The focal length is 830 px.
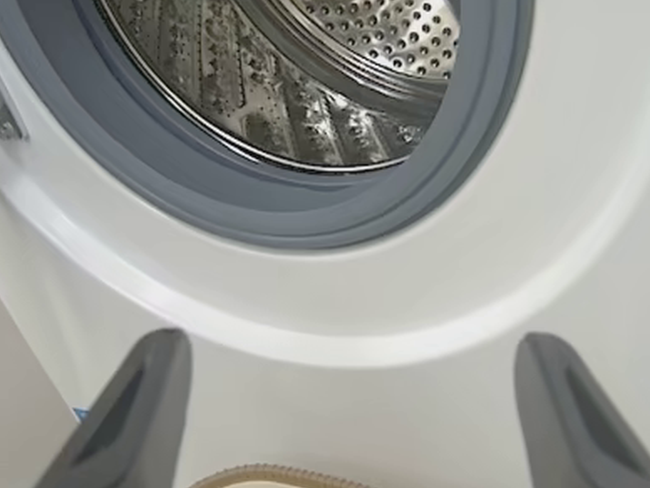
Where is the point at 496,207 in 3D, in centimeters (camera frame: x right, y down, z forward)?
(8.8, -1.8, 42.2)

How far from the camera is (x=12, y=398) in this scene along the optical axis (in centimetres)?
96.3

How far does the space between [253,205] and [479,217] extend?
14.6 cm

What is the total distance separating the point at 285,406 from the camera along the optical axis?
57.5cm

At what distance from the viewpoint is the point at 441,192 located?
43.1cm

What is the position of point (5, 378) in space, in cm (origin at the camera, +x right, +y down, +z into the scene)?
(-39.0, 16.4, 100.5)

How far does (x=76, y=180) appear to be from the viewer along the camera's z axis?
54.9 cm

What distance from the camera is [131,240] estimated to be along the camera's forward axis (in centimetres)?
56.2

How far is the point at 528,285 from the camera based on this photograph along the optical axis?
1.429 feet

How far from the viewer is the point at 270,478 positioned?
57.3cm

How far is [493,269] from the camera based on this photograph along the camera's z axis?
1.459ft

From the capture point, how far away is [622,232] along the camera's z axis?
0.375 meters

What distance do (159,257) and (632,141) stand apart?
1.051 feet

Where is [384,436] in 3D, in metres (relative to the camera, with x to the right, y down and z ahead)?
(0.039, 0.128, 0.547)
